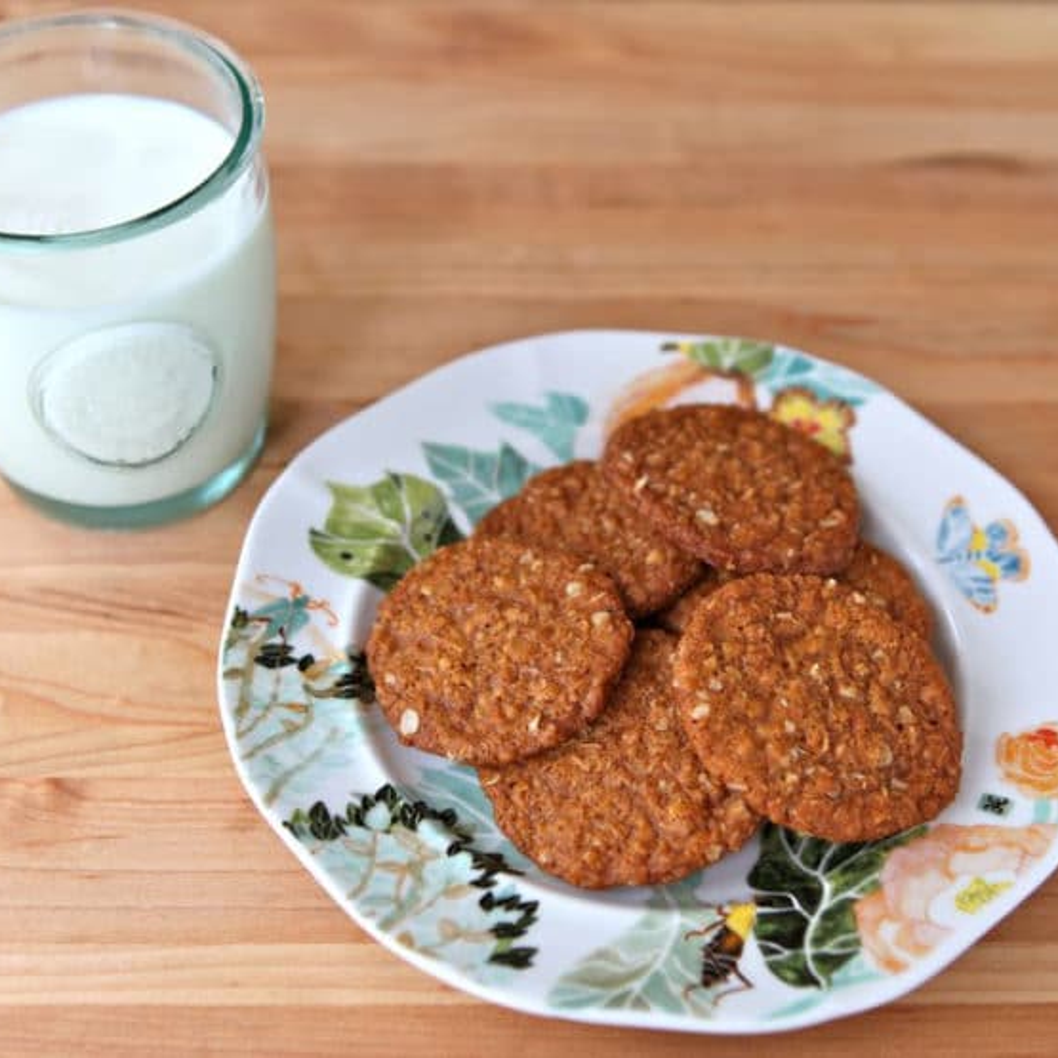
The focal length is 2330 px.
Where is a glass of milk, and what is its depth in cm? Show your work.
Location: (90, 256)
Opposite edges: (33, 20), (159, 519)
Apparent size = sqrt((159 - 33)**2 + (519 - 20)**2) = 515 px
Real size ~ 12.8 cm
Depth = focal length * real size / apparent size = 2330 * 12.8 / 515 = 57.9 cm
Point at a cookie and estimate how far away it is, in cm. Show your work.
Location: (816, 708)
Opposite edges: (694, 616), (946, 803)
Apparent size = sqrt((946 - 694)**2 + (803 - 616)**2) = 314 px
Real size ~ 7.3 cm
Depth = focal length * real size / apparent size = 2330 * 7.3 / 314 = 54.2 cm
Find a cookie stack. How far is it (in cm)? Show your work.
Location: (677, 656)
Opposite edges: (368, 645), (940, 673)
Apparent size = sqrt((940 - 368)**2 + (673 - 645)**2) = 573 px
Real size ~ 13.7 cm
Depth = focal length * real size / apparent size = 2330 * 13.7 / 573 = 55.7 cm
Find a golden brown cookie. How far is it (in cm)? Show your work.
Location: (622, 792)
Opposite edges: (513, 843), (694, 755)
Apparent size = sqrt((694 - 513)**2 + (843 - 755)**2) = 201 px
Real size ~ 4.7 cm
Depth = focal length * real size / apparent size = 2330 * 4.7 / 201 = 54.5 cm
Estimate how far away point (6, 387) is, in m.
0.570
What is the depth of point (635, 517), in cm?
59.6
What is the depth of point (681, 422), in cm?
61.4
